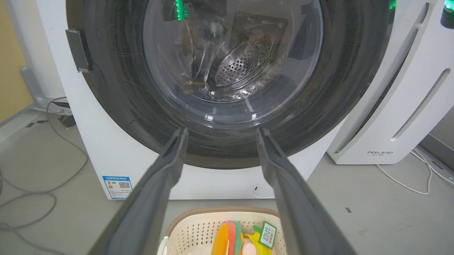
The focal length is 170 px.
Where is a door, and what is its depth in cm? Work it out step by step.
Position in the image: (116, 106)
Endpoints: (89, 84), (369, 84)
Size in the image = 369 − 89 = 280 px
Actual size ≈ 48.1 cm
Distance from the camera = focal length × actual size ÷ size in the image = 170 × 48.1 ÷ 280 = 29.2 cm
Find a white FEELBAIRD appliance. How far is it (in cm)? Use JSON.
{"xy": [400, 106], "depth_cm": 59.7}
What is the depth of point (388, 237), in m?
0.542
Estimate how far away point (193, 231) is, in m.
0.420
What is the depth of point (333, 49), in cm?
29.7
